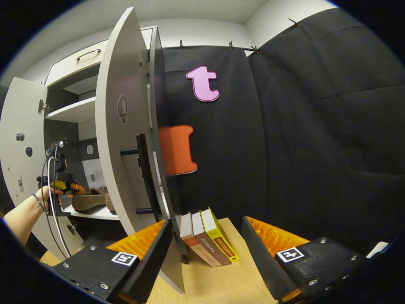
So how far away from us is the slipper at (90,201) in this picture (centimetres)? Roughly is fine. -> 41cm
Where along the depth axis is point (170,93), counting from the camera (centimetres)? Roughly is fine. -> 82cm
Point (82,149) vs point (108,212): how much deeper into the scene is the first (centimetres)? Roughly is fine. -> 19cm
Give the depth of point (202,51) relative to the camera. Use centimetres. Roughly is fine. -> 84cm
For this image, determine the depth of point (91,87). Use centimetres. Roughly is fine. -> 54cm
Could you estimate how far point (172,111) is from the camera (centimetres)? Roughly is fine. -> 83cm
Give me the direct distance from the slipper at (90,201) to point (170,93). Use centimetres. Roughly is fine. -> 76cm
